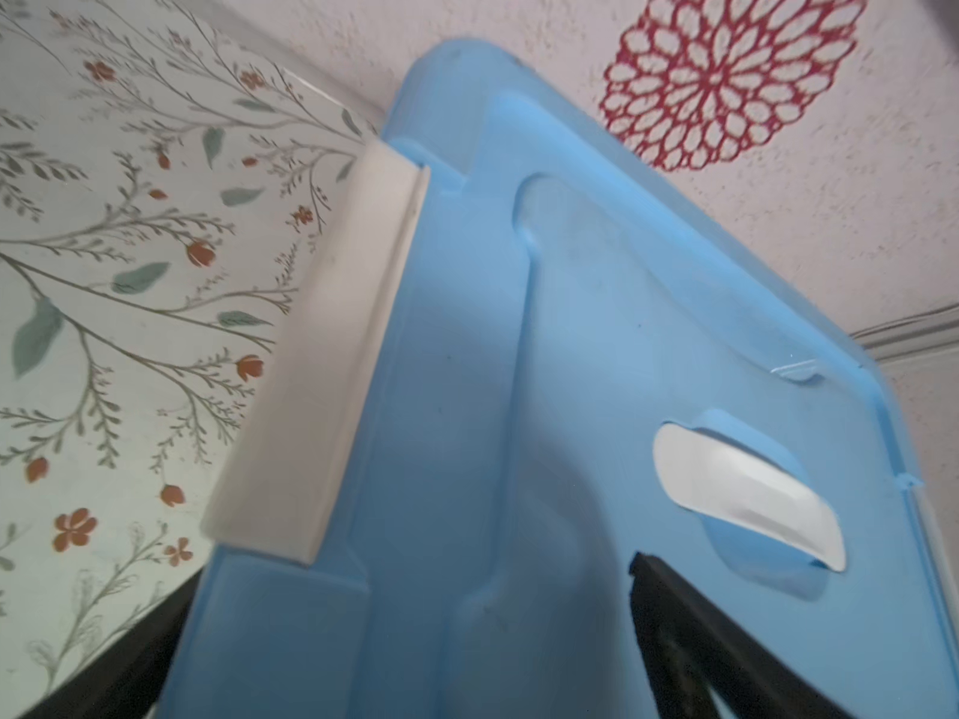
Relative to the gripper, which way, right or left in the camera view, is the blue lid's sideways misalignment?
A: right B: left
A: right
Suppose the gripper picks items starting from the bottom of the frame and working up. Which of the blue lid or the white handle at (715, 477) does it pick first?
A: the white handle B: the blue lid
A: the white handle
